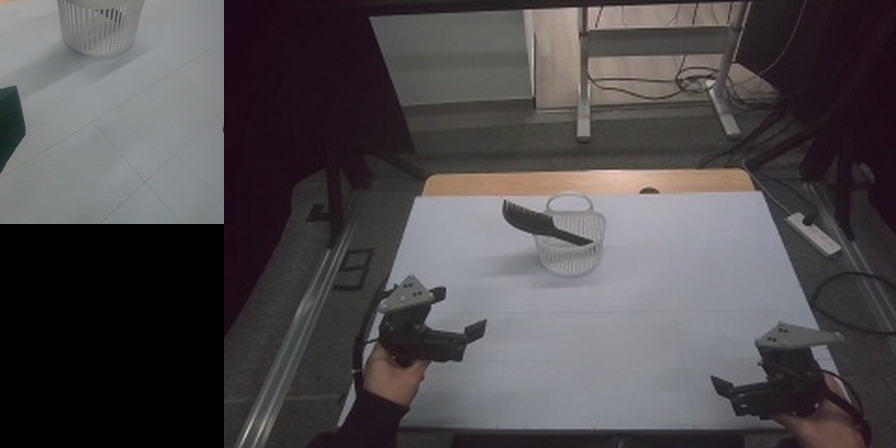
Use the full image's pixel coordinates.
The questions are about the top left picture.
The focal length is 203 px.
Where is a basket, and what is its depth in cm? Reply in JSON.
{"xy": [100, 24], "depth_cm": 26.6}
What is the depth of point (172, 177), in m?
0.221
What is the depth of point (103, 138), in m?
0.238
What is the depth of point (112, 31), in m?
0.282
